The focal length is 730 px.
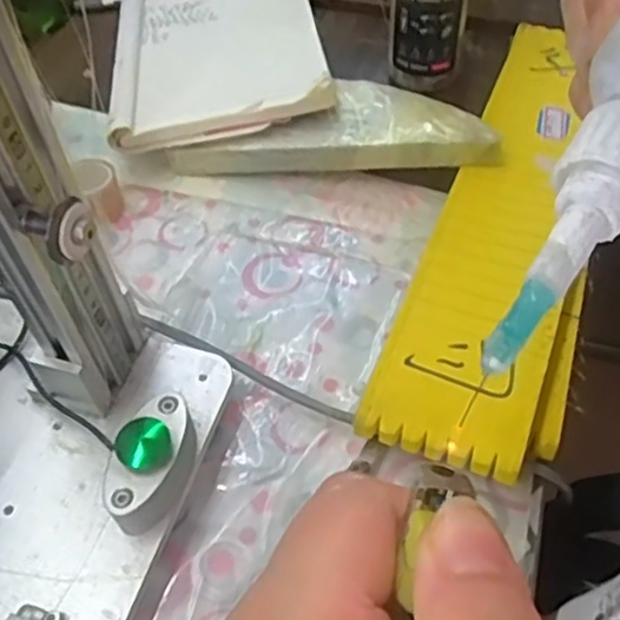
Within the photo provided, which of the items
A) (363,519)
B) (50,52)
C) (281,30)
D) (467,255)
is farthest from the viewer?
(50,52)

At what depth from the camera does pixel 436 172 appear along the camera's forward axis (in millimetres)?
438

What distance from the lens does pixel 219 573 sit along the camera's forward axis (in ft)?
1.08

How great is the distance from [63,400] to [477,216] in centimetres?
24.2

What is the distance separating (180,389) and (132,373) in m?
0.03

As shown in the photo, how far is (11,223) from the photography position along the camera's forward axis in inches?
10.05

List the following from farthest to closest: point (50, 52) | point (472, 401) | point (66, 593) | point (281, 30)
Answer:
point (50, 52) > point (281, 30) > point (472, 401) > point (66, 593)

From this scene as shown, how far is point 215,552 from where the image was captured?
33.4cm

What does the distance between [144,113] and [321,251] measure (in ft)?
0.47

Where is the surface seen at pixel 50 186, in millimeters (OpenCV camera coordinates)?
(-95, -45, 271)

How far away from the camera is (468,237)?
406 millimetres

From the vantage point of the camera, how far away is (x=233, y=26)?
518mm

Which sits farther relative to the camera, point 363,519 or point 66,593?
point 66,593

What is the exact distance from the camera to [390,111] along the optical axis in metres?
0.45

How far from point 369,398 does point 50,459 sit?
0.496ft

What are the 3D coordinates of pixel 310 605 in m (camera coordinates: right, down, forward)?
(0.000, 0.049, 0.122)

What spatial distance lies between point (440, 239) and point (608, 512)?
0.19 m

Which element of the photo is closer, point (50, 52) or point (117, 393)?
point (117, 393)

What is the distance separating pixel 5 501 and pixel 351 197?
0.26 m

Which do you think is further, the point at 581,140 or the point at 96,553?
the point at 96,553

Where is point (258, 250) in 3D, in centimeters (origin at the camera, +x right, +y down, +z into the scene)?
(-3.1, -3.6, 43.9)

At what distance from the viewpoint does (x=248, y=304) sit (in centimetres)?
41.7

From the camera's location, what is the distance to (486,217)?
0.41 m
